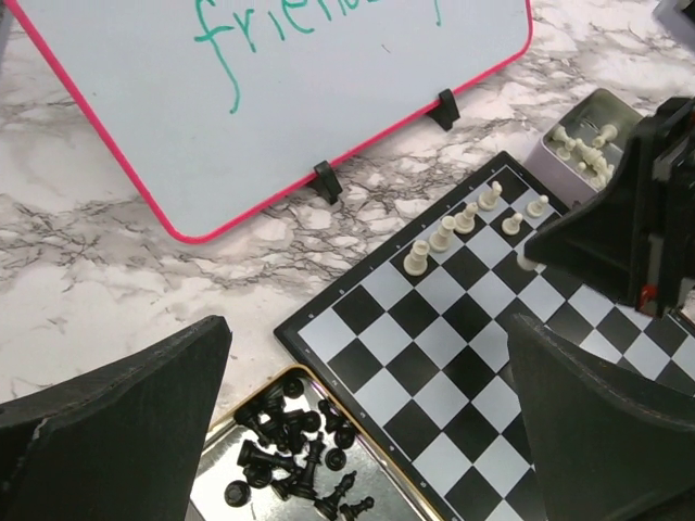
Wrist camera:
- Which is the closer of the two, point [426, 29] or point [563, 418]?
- Point [563, 418]
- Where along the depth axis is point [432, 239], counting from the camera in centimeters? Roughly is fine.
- 40cm
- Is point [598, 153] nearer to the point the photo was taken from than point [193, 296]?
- No
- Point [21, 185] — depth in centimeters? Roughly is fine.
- 43cm
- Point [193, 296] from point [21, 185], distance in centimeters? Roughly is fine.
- 18cm
